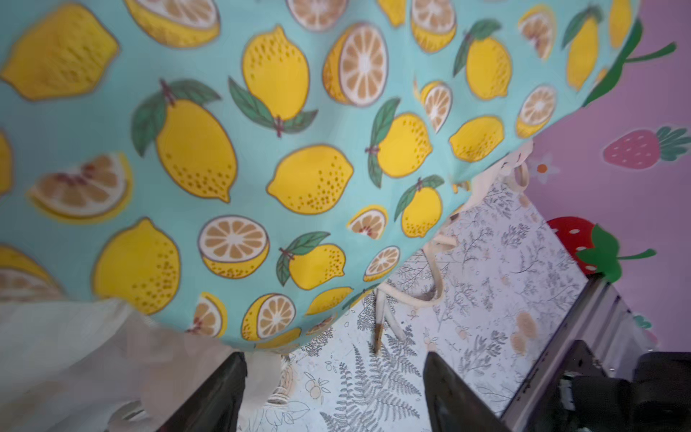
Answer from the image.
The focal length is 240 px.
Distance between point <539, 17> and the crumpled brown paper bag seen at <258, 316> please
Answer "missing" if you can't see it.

missing

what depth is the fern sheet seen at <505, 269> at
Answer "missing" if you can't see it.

39.4 cm

